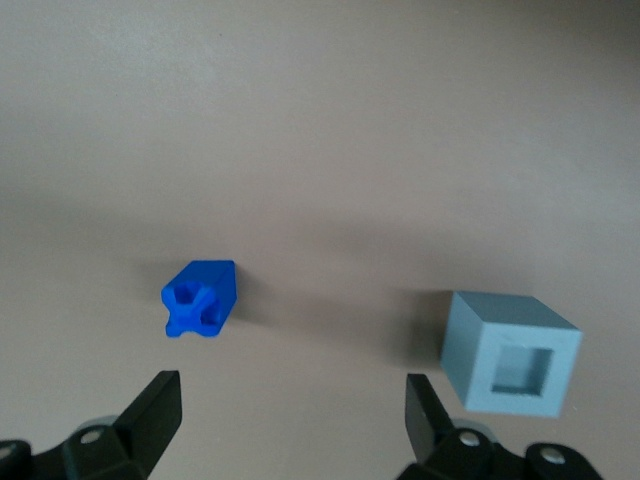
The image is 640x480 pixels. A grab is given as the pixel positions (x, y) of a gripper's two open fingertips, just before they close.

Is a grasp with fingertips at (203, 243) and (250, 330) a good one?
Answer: No

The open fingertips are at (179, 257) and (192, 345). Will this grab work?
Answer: Yes

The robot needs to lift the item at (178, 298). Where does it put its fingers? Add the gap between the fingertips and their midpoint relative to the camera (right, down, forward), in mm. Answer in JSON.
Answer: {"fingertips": [[152, 285], [239, 321]], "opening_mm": 83, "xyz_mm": [-114, 57, 344]}

